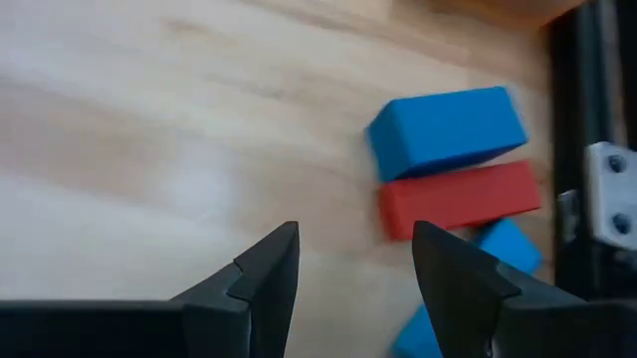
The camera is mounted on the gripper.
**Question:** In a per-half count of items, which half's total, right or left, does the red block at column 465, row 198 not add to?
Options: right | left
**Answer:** left

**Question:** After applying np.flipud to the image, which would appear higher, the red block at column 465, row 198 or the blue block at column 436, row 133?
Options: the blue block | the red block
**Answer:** the red block

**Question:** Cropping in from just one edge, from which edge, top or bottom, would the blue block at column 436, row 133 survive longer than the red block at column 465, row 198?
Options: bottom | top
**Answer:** bottom

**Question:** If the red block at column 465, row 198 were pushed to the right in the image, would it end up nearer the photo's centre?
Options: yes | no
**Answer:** no

